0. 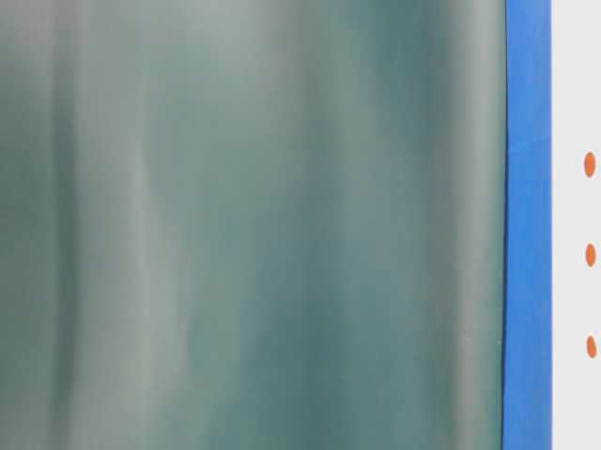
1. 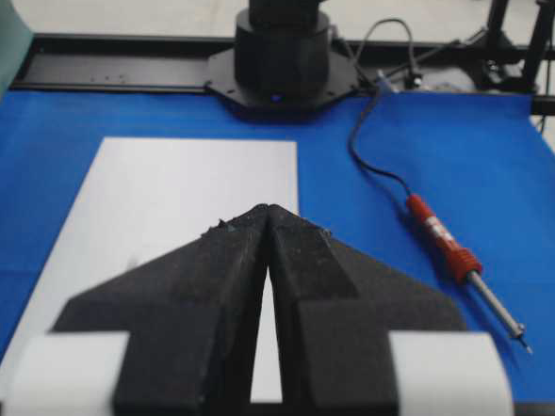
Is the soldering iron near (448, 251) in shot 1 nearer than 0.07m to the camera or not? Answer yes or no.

no

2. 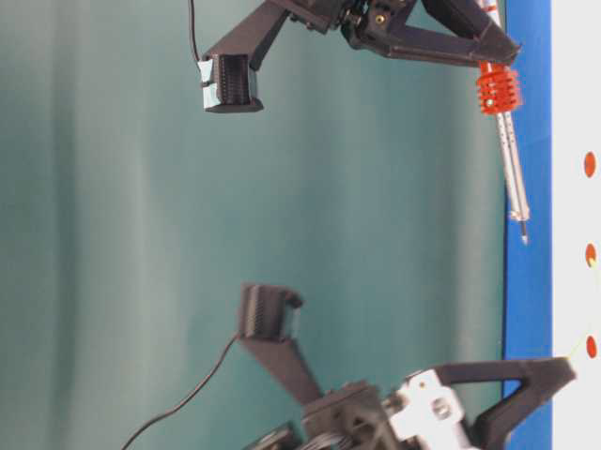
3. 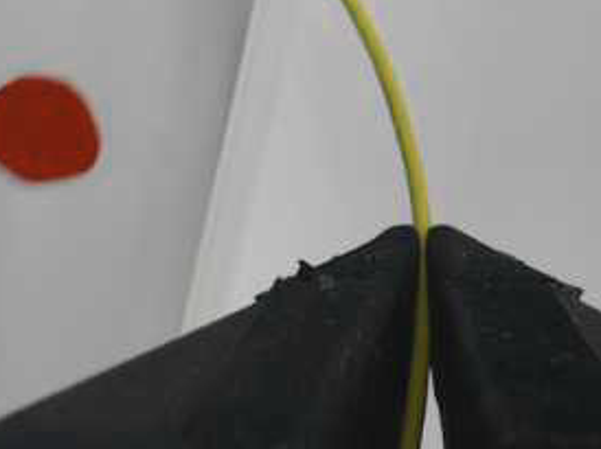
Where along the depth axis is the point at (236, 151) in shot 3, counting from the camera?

Looks like 0.218m.

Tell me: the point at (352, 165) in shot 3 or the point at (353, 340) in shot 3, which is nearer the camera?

It's the point at (353, 340) in shot 3.

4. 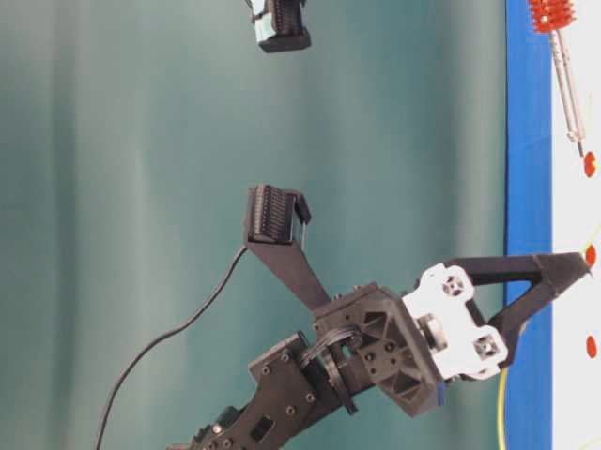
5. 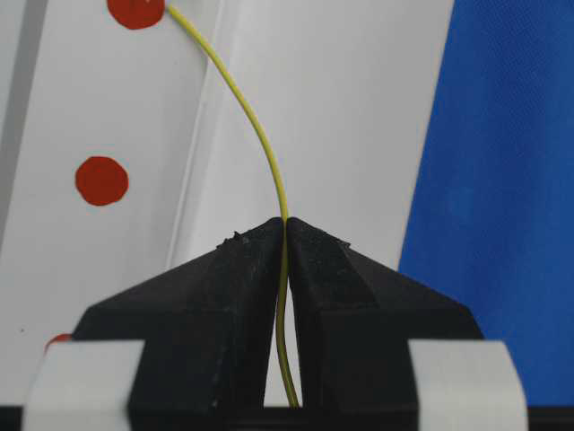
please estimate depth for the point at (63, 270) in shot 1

Its depth is about 0.111m.

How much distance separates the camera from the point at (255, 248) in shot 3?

0.229m or so.

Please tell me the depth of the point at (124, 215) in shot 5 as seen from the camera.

Maybe 0.182m.

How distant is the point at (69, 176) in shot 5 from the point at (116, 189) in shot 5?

~0.015m

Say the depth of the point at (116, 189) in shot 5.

The depth is 0.180m.

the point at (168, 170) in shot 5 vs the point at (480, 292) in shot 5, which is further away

The point at (480, 292) in shot 5, by depth.

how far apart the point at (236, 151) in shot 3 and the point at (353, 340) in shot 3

It comes to 0.104m.

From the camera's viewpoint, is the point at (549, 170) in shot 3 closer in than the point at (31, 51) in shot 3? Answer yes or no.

no

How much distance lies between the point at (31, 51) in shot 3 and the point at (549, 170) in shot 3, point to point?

Best guess: 0.086m.

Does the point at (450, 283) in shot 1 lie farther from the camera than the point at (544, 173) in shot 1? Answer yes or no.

no

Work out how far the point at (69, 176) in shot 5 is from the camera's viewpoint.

The camera is 0.178m from the point at (69, 176) in shot 5.

